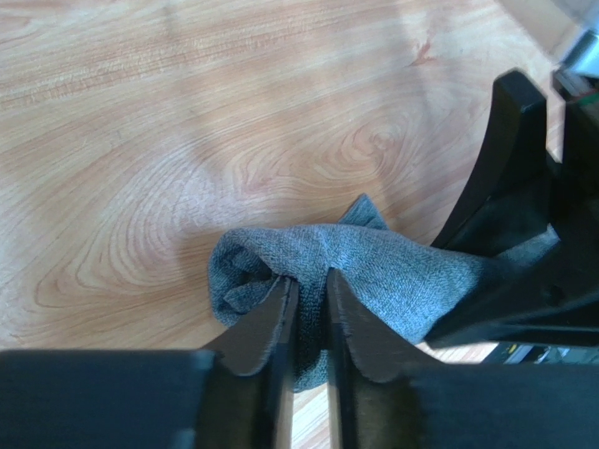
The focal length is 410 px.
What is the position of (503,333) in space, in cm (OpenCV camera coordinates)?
(9.1, 4.9, 17.6)

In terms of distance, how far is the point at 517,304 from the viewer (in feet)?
0.511

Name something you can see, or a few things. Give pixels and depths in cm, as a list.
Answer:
- napkin (379, 267): 16.1 cm

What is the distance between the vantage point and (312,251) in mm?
150

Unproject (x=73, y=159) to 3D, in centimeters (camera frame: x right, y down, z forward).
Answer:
(-8.1, -2.3, 14.7)

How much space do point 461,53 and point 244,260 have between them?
0.203m

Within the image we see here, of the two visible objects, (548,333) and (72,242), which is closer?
(72,242)

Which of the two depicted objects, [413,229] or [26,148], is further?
[413,229]

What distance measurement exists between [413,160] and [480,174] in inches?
2.52

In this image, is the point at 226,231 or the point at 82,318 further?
the point at 226,231

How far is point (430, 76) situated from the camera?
0.243 metres

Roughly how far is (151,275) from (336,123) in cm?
11.5

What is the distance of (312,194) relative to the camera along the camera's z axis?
20.0 cm

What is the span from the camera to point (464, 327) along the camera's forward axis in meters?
0.173

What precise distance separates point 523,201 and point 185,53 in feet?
0.520

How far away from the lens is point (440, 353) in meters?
0.249

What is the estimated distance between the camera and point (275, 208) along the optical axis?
189 mm

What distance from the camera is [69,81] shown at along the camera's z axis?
147 millimetres
